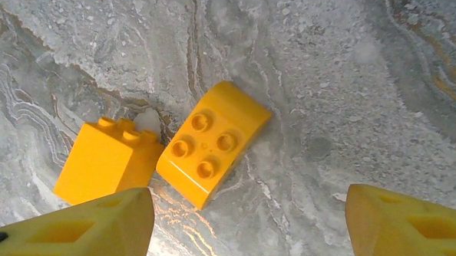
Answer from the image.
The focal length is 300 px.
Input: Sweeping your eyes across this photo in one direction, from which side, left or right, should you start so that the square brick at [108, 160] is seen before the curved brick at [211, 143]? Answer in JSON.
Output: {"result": "left"}
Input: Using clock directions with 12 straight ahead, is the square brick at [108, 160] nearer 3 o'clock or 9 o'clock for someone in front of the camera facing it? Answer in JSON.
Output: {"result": "3 o'clock"}
